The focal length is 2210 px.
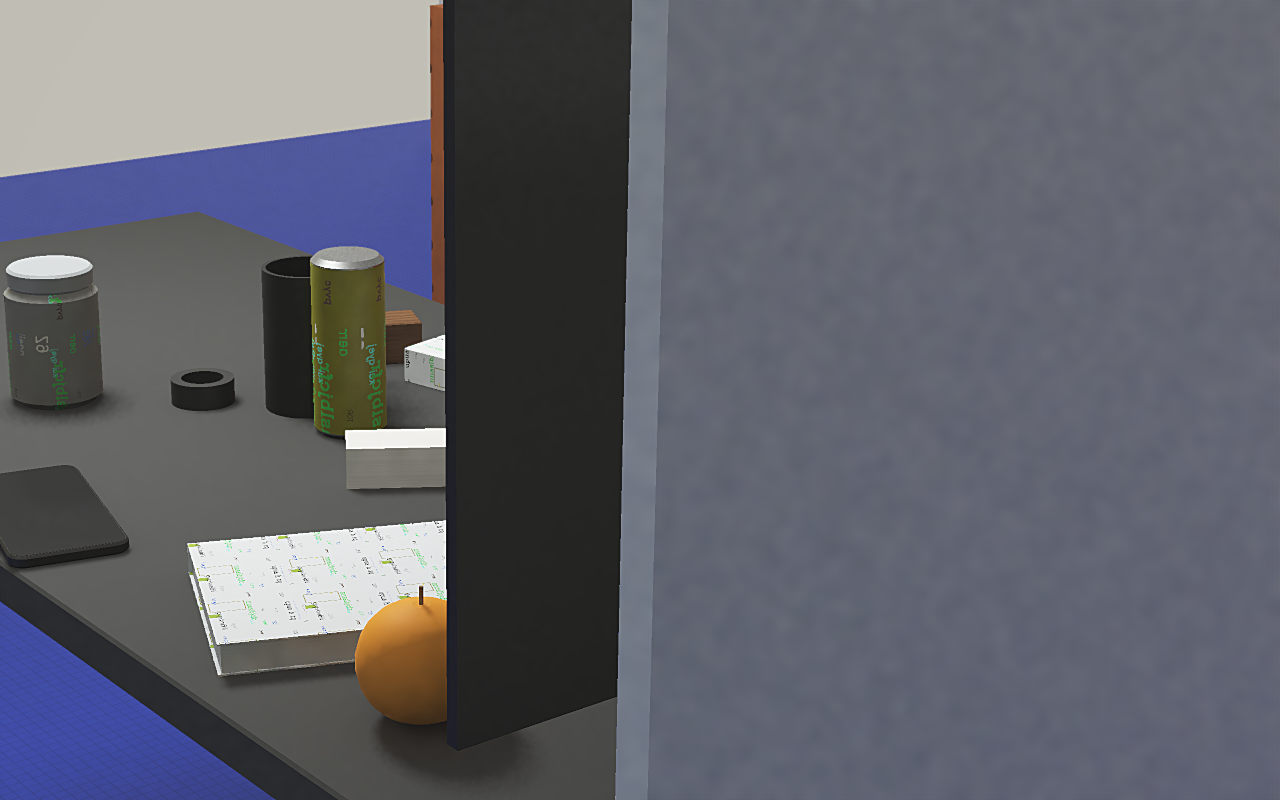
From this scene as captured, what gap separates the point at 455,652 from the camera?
974 mm

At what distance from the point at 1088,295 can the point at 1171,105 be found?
0.095 m

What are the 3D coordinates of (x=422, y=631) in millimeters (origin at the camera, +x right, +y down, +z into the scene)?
(-114, 121, 1152)

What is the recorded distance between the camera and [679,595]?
2.861 feet

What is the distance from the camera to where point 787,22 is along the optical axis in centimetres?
83.0

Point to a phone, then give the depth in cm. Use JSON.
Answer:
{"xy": [54, 518], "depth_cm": 142.9}

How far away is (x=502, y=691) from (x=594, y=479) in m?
0.104

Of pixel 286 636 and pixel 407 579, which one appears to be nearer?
pixel 286 636

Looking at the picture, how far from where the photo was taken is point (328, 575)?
4.334 ft

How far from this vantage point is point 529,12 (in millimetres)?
908

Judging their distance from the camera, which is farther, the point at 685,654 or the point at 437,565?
the point at 437,565

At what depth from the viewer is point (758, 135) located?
2.741 feet

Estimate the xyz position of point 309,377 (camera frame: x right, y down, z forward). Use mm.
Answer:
(-246, -17, 1642)

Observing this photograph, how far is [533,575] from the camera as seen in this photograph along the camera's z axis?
990 millimetres

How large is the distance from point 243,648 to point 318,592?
0.077 meters

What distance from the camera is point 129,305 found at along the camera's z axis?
1.928 metres

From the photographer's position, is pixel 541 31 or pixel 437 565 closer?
pixel 541 31

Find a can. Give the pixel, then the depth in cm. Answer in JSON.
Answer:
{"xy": [348, 340], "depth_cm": 158.1}

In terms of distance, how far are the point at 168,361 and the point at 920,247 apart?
3.272ft
